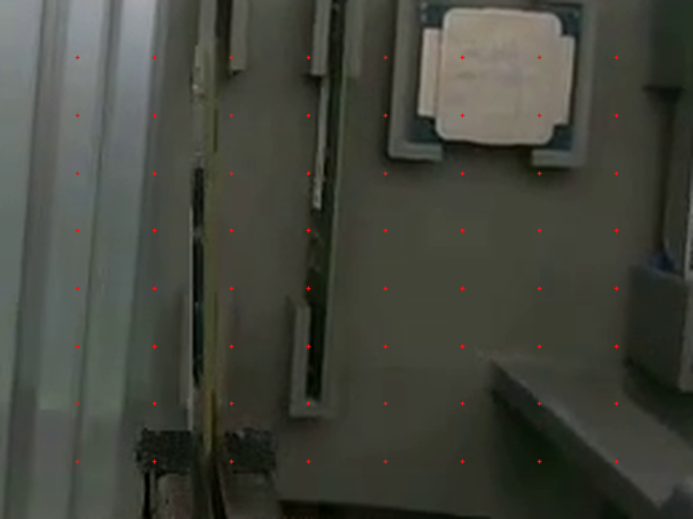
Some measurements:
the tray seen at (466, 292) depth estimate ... 37 centimetres
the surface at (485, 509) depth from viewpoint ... 39 centimetres
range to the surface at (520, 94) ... 35 centimetres
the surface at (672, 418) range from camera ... 39 centimetres
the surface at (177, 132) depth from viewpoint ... 35 centimetres
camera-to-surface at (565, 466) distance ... 39 centimetres
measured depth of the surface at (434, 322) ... 37 centimetres
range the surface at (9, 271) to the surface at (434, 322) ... 15 centimetres
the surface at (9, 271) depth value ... 35 centimetres
